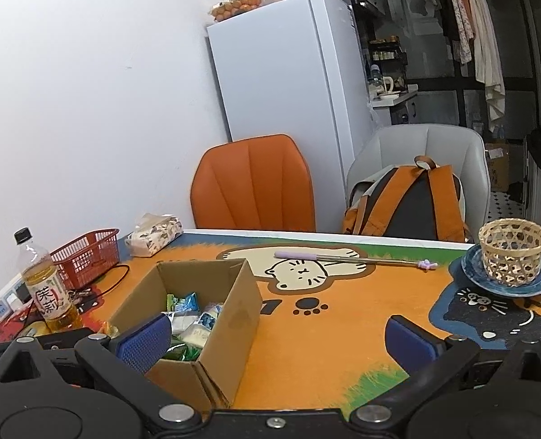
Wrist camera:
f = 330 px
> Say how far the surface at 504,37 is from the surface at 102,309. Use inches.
Somewhere around 138.8in.
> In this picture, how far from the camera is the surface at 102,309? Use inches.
The camera is 24.1in from the surface at 102,309.
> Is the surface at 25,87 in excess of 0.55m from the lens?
yes
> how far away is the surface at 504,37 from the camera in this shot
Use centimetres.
Maybe 220.4cm.
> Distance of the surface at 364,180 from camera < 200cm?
yes
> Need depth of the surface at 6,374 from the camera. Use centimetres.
Around 6.1cm.
